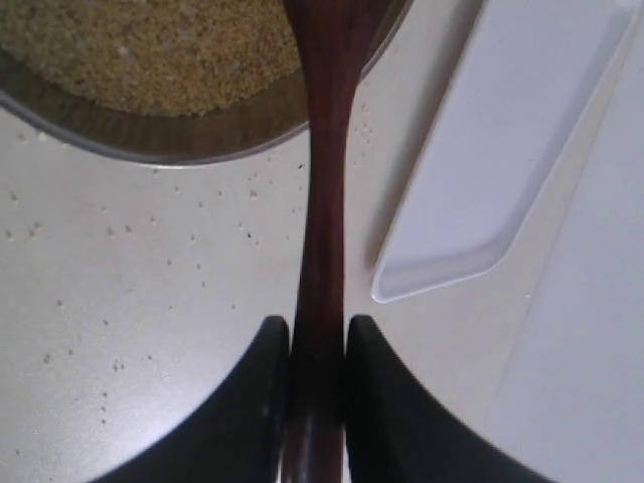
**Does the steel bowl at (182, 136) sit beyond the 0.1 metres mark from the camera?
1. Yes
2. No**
1

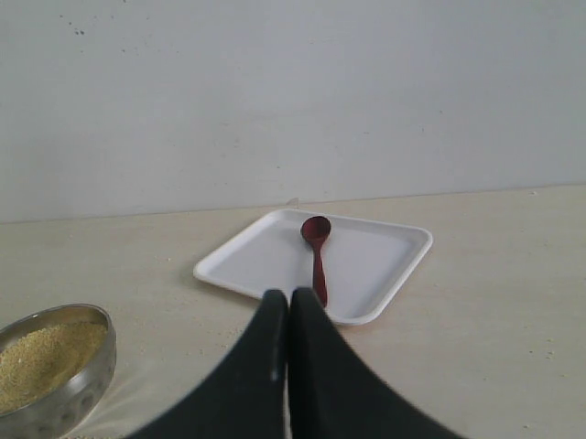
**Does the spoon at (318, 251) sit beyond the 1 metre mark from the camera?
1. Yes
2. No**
2

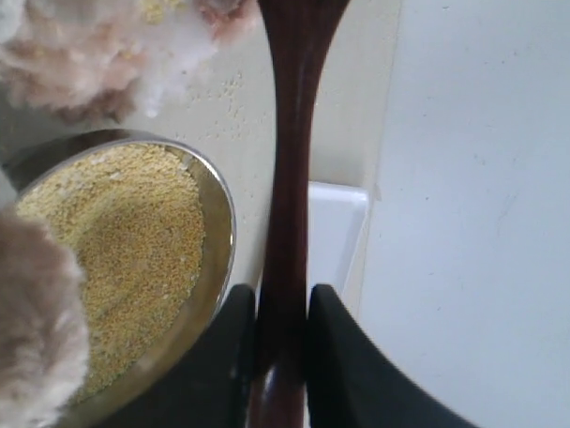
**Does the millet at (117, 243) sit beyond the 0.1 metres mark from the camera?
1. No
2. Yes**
2

